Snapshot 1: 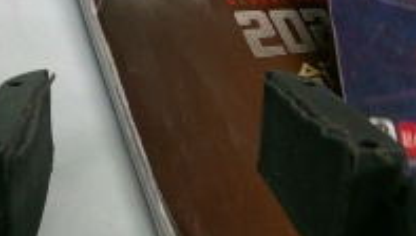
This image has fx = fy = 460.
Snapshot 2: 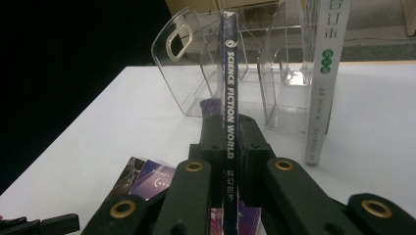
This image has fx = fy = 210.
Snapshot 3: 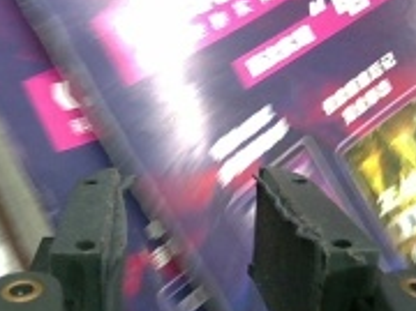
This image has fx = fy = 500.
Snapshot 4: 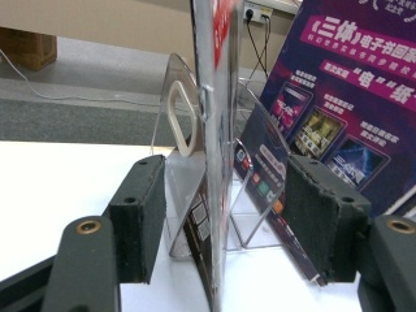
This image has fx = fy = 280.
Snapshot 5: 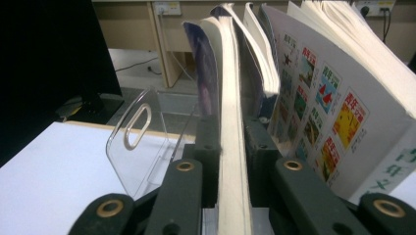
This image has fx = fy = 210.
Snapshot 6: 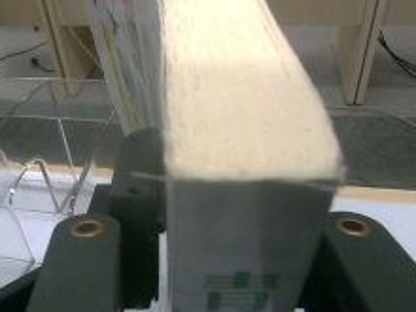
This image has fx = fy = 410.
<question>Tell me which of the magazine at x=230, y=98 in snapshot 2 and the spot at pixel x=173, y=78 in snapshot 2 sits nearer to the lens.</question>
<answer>the magazine at x=230, y=98 in snapshot 2</answer>
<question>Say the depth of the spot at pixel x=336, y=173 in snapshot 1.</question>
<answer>8.0 cm</answer>
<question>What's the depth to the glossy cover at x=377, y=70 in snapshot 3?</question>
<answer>18.0 cm</answer>
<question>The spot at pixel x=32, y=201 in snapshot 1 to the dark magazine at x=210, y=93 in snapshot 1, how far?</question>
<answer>9.9 cm</answer>
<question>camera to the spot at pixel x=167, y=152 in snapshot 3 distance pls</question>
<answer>14.8 cm</answer>
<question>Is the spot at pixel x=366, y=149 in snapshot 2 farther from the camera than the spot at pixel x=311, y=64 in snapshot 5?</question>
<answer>yes</answer>
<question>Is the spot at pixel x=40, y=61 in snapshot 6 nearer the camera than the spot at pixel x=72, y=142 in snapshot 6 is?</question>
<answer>no</answer>
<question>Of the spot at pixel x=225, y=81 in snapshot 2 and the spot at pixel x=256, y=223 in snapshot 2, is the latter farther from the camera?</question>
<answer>yes</answer>
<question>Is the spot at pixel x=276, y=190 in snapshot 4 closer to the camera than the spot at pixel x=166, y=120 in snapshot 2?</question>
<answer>yes</answer>
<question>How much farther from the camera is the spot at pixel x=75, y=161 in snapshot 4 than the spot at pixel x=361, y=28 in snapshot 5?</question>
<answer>17.8 cm</answer>
